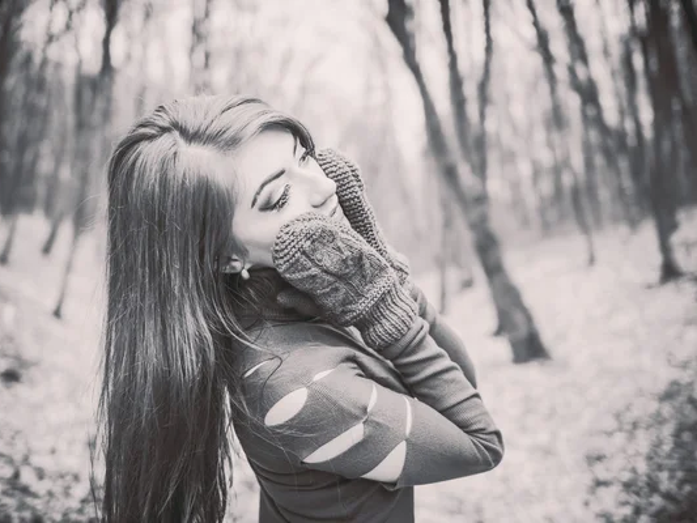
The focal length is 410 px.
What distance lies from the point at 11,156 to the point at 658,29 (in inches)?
527

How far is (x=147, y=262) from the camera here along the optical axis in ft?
3.70

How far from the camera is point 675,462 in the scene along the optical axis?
3216 mm

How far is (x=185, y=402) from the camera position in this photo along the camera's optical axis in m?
1.09

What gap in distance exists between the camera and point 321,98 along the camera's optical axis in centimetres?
1225

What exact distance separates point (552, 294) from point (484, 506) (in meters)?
7.31

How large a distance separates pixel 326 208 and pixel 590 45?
292 inches

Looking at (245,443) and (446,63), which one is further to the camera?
(446,63)

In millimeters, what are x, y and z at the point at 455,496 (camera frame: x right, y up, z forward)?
(871, -1915, 3413)

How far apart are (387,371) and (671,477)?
3141 mm

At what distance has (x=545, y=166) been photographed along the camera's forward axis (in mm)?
20596

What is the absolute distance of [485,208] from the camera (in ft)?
19.2

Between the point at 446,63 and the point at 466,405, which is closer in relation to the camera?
the point at 466,405

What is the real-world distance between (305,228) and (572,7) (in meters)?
6.00

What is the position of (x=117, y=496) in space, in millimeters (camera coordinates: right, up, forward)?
(-700, -709, 1219)

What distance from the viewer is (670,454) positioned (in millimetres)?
3322

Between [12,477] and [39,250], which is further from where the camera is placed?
[39,250]

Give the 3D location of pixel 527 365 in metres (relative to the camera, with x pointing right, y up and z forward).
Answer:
(2.39, -1.39, 5.65)

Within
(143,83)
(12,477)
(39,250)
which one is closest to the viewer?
(12,477)

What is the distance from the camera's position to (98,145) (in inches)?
348

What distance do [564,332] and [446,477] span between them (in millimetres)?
6826

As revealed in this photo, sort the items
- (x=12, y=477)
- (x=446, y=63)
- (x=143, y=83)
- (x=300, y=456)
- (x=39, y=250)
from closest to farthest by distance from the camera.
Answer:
(x=300, y=456) < (x=12, y=477) < (x=446, y=63) < (x=143, y=83) < (x=39, y=250)

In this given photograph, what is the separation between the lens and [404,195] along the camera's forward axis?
47.8ft
